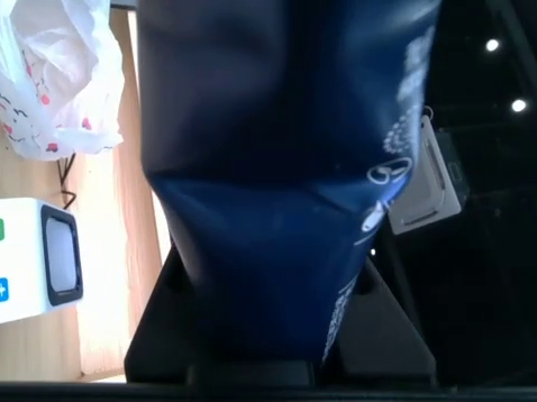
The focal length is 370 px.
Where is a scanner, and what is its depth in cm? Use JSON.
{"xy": [20, 262], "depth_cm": 28.2}
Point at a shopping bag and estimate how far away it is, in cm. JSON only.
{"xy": [47, 71], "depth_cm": 54.7}
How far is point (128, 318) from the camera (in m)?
0.593
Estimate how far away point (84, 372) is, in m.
0.558
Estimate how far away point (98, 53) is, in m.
0.509
